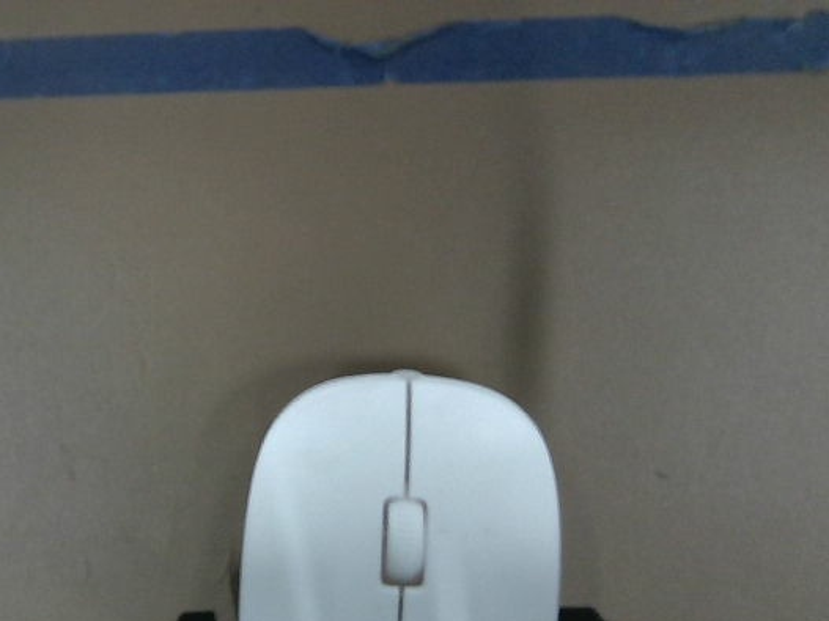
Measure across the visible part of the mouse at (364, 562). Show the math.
True size ~ 5.7 cm
Endpoints: (241, 562), (559, 562)
Size in the image = 559 - 241 = 318 px
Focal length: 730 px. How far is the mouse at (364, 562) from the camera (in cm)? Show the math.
Distance = focal length * true size / size in the image = 730 * 5.7 / 318 = 13.1 cm
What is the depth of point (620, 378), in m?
0.141
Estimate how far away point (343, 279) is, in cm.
13.7
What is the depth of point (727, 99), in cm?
12.7
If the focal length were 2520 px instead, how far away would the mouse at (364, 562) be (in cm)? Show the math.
Distance = focal length * true size / size in the image = 2520 * 5.7 / 318 = 45.2 cm
